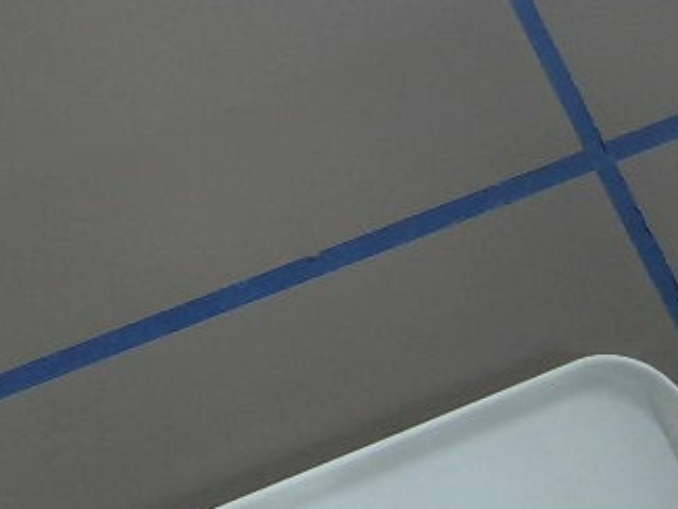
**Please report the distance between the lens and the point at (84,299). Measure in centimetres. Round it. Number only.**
40

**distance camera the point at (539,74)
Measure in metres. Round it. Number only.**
0.44

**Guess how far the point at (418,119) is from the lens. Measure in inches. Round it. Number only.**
17

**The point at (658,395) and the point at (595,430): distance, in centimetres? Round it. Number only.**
3

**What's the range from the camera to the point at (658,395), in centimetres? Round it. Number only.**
41

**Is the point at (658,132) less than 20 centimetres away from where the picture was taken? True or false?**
False.

